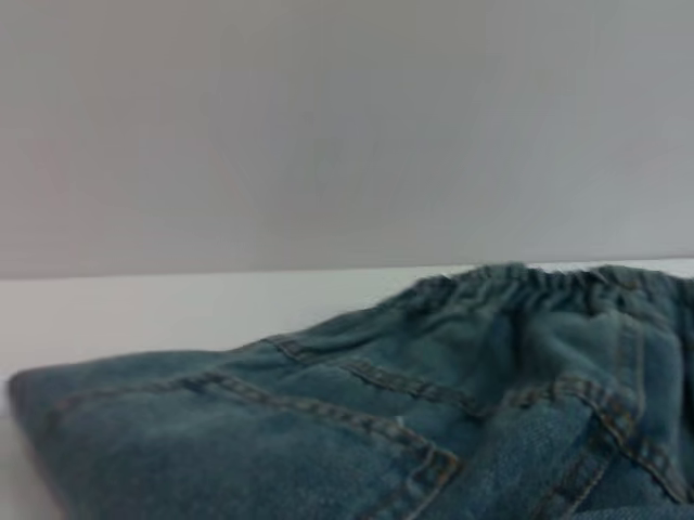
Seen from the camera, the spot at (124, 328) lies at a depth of 13.4 inches.
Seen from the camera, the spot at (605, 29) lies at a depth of 15.2 inches.
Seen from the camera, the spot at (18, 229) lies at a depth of 13.3 inches.
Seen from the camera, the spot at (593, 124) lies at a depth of 16.8 inches.
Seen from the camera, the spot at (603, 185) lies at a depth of 18.2 inches.
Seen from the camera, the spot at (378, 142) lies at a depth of 14.9 inches.
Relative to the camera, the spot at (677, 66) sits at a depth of 16.6 inches.
